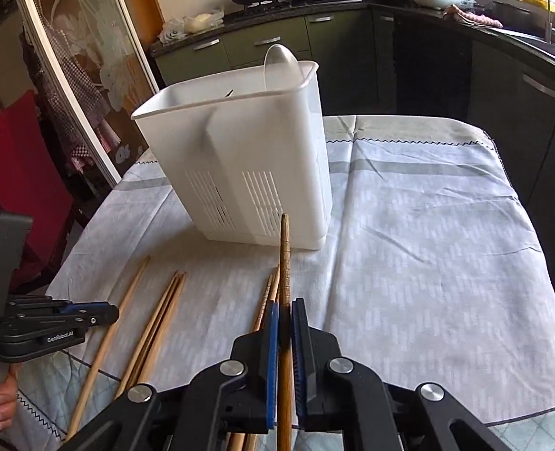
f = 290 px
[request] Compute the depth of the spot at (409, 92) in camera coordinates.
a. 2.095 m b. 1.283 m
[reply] b.
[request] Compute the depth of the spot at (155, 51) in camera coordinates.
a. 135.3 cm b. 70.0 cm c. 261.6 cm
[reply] a.
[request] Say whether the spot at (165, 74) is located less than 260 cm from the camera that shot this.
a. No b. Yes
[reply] b.
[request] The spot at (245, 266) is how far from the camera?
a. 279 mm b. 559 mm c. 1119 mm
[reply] a.
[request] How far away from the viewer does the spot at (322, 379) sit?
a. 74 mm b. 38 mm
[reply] a.
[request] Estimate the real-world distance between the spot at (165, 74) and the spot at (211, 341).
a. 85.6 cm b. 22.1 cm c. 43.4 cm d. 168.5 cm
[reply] d.
